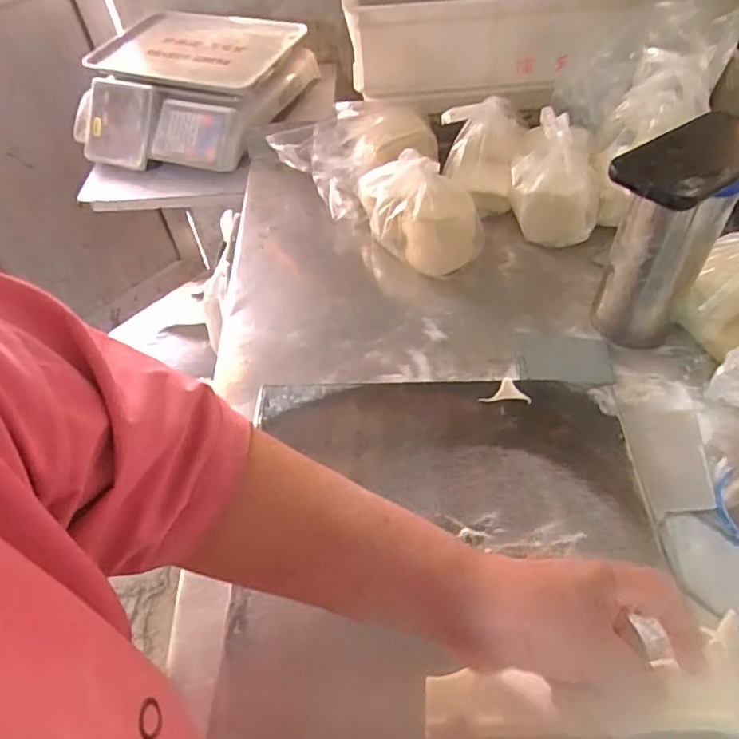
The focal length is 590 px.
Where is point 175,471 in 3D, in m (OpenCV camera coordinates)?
(-0.094, 0.049, 0.287)

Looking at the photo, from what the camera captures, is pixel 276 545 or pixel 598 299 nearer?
pixel 276 545

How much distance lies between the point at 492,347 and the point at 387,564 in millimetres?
415

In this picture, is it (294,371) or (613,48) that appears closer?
(294,371)

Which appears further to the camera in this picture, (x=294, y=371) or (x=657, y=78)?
(x=657, y=78)

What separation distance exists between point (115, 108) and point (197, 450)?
3.045ft

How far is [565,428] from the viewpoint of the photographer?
58.0cm

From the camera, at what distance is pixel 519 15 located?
32.58 inches

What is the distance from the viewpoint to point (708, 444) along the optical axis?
0.578 m

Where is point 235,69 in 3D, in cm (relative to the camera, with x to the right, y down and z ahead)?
(-23.6, -52.5, 103.6)

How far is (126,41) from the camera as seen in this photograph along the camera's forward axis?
1105mm

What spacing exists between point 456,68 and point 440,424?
0.569 metres

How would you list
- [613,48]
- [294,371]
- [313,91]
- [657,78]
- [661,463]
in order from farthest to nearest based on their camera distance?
[313,91] → [613,48] → [657,78] → [294,371] → [661,463]

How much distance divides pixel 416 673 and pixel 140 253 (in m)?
1.522

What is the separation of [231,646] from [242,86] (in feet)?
2.853

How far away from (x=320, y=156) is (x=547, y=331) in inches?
16.72

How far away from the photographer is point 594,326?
69.8 centimetres

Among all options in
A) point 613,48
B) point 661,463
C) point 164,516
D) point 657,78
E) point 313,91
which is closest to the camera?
point 164,516

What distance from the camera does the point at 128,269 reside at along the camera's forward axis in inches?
67.34

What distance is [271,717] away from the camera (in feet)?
1.419

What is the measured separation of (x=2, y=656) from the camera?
17.3 centimetres

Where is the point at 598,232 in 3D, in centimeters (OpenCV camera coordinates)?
(30.3, -18.2, 78.4)

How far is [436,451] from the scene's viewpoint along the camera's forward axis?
561 mm
